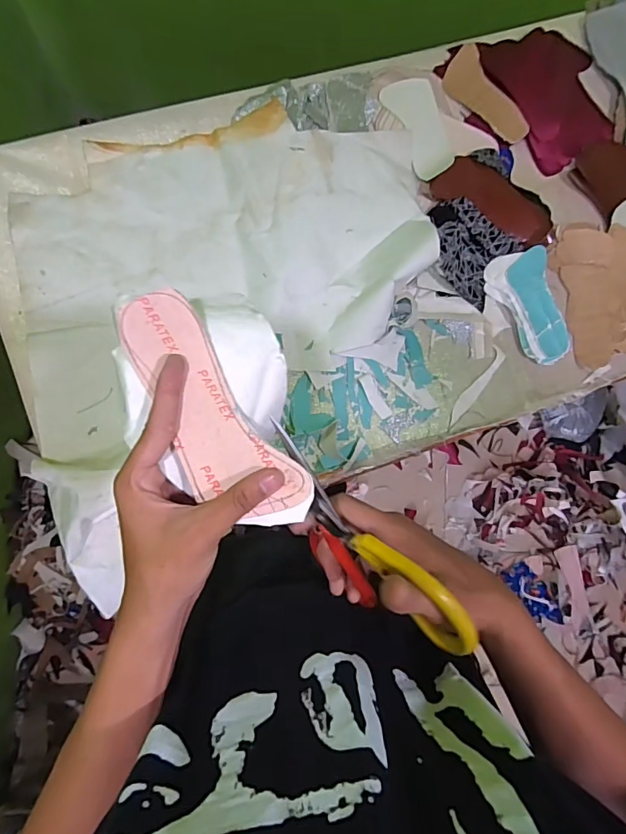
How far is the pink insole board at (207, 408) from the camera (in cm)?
29.8
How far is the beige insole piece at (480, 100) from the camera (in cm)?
72.6
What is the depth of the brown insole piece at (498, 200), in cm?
70.9
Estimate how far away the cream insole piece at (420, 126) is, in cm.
70.5
